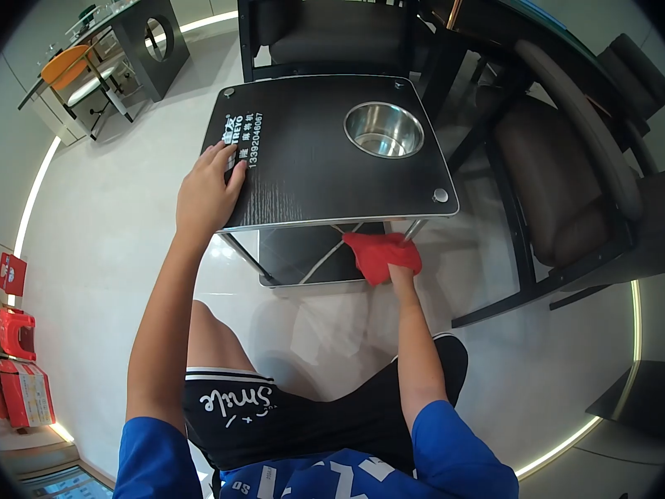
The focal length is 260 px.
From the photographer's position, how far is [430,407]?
1.040ft

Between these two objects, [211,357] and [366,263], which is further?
[366,263]

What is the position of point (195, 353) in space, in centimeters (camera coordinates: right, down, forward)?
(-25.4, 19.0, 39.2)

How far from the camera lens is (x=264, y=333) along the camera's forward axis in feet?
2.461

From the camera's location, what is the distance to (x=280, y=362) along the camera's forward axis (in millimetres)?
733

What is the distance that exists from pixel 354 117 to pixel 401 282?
1.152 ft

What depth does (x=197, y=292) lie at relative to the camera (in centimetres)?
79.7

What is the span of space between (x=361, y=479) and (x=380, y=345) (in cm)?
52.6

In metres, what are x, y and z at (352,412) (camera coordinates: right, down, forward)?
(0.038, 0.324, 0.432)

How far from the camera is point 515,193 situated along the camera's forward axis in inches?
18.20

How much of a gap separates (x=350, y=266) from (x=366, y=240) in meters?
0.144

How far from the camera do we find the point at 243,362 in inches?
18.93

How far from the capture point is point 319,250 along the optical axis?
76.7 cm

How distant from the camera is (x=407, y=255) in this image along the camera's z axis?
55.1cm

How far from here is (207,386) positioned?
37.8 cm

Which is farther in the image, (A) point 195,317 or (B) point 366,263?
(B) point 366,263

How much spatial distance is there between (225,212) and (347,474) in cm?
41.7

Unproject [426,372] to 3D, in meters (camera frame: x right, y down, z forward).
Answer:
(0.169, 0.220, 0.397)

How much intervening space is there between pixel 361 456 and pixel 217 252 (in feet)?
2.565

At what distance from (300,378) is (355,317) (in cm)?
26.7
